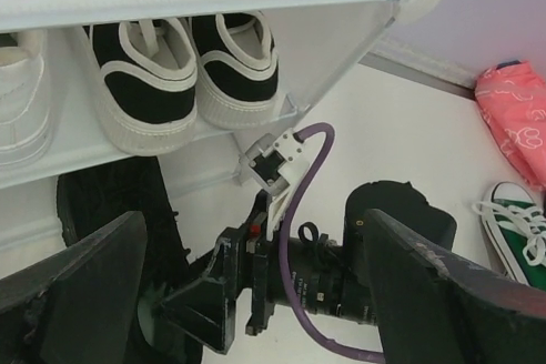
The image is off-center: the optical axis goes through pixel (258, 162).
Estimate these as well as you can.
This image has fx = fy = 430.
Q1. Quick one: the black sneaker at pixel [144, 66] relative to the gripper fingertips, in m, axes x right, y forward, z up?
A1. -0.079, 0.156, 0.087

